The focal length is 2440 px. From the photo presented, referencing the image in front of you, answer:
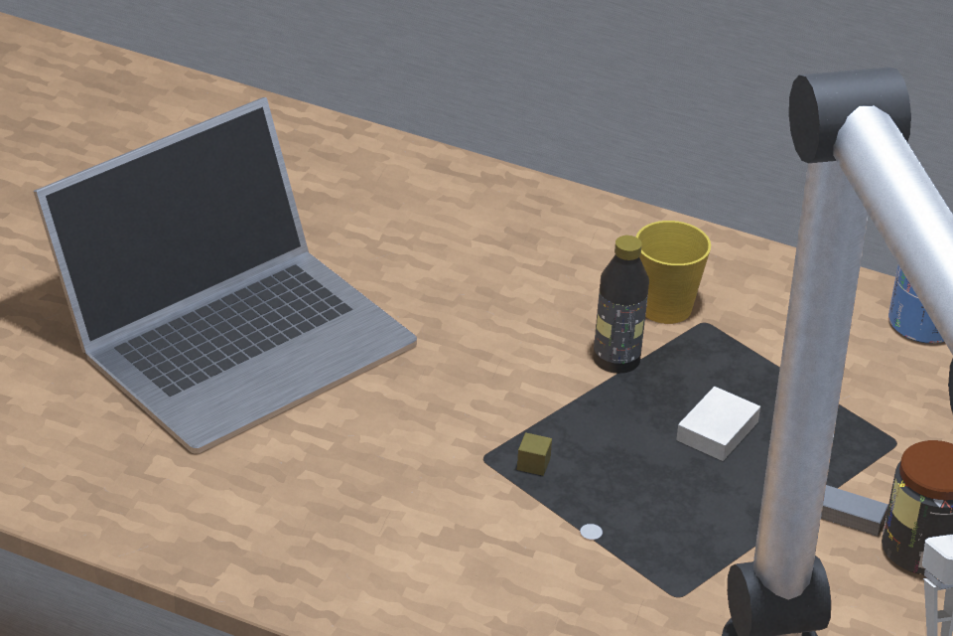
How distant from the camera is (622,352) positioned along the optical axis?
2818 millimetres

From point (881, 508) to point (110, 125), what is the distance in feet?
3.818

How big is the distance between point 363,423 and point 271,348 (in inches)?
6.29

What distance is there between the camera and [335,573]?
100.61 inches

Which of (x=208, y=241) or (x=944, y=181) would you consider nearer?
(x=208, y=241)

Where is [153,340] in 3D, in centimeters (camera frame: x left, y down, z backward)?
(37.4, 2.6, -282.8)

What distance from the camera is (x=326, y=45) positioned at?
4536mm

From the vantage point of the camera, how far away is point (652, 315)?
2.914 meters

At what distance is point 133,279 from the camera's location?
2.833 meters

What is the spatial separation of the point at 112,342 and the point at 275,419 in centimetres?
22.6

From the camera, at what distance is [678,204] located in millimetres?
4184

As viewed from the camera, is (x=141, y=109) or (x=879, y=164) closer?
(x=879, y=164)

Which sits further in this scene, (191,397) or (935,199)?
(191,397)

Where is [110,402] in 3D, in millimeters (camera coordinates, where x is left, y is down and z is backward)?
(413, 96, -2756)

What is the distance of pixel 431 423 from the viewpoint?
275.3 centimetres

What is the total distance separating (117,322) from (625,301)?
588 mm

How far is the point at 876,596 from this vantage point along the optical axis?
2.566 m
